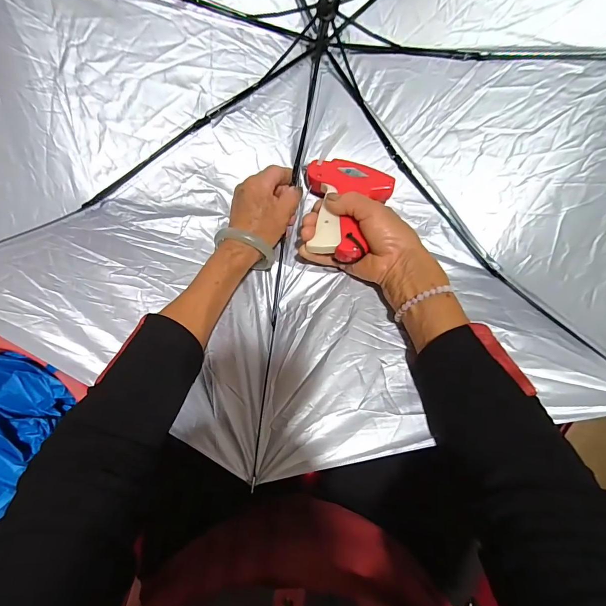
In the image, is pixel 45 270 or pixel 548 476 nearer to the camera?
pixel 548 476

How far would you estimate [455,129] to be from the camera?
0.44 meters

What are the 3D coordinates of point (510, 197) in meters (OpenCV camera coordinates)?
(0.223, -0.111, 0.425)

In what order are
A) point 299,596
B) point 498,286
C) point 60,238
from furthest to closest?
1. point 498,286
2. point 60,238
3. point 299,596

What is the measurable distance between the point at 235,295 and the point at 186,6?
331 mm

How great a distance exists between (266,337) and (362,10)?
1.287ft

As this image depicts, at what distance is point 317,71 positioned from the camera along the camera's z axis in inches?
17.87

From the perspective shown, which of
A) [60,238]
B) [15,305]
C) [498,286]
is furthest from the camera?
[498,286]

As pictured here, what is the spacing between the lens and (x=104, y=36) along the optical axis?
401 millimetres

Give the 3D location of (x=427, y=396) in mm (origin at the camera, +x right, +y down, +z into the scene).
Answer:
(118, 93, 346)

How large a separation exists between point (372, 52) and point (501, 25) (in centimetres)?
13.3

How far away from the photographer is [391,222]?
381 millimetres

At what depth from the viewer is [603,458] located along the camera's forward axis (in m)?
0.56

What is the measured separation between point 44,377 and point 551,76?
0.71 metres

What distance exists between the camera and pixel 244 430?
32.6 cm

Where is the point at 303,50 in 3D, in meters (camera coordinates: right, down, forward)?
(-0.004, -0.301, 0.461)

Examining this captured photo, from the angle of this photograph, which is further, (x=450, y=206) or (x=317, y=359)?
(x=450, y=206)

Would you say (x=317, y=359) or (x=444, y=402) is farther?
(x=317, y=359)

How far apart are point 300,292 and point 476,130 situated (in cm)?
26.5

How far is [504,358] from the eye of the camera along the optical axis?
1.017ft

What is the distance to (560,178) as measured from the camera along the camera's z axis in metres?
0.41

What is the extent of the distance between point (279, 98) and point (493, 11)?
0.789 ft

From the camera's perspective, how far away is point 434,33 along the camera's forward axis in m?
0.45
